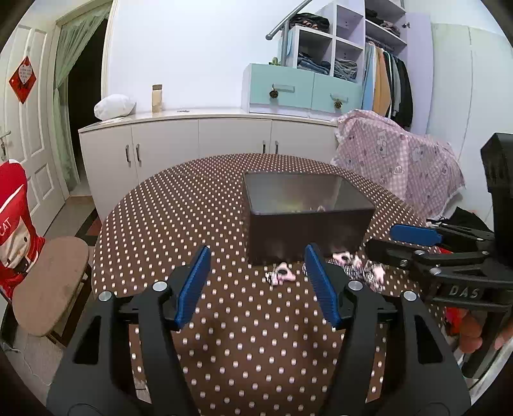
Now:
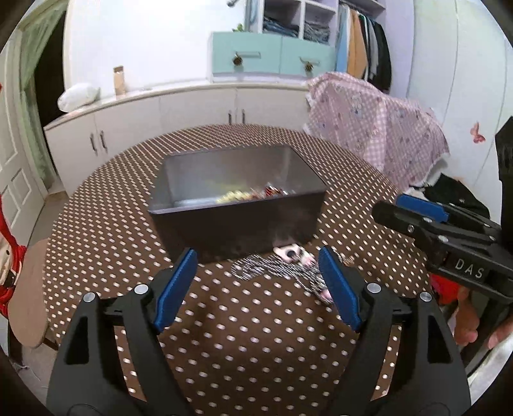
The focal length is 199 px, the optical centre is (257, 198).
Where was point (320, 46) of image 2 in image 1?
[349, 84]
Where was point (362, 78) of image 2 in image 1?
[386, 116]
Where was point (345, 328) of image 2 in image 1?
hidden
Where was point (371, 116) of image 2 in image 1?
[395, 153]
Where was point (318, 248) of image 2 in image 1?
[363, 256]
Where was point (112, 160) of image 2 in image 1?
[164, 171]
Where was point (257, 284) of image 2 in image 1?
hidden
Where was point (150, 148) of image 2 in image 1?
[202, 166]
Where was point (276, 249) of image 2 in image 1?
[334, 254]
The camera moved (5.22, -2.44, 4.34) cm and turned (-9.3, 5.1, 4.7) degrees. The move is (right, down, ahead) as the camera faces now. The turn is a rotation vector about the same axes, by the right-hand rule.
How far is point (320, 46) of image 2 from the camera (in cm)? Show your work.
Same point in image 1: (349, 84)
Lens distortion: too large to triangulate
Depth by eye ≈ 86.6 cm
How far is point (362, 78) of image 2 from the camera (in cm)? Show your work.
Same point in image 1: (386, 116)
Lens distortion: too large to triangulate
Depth by eye ≈ 95.9 cm
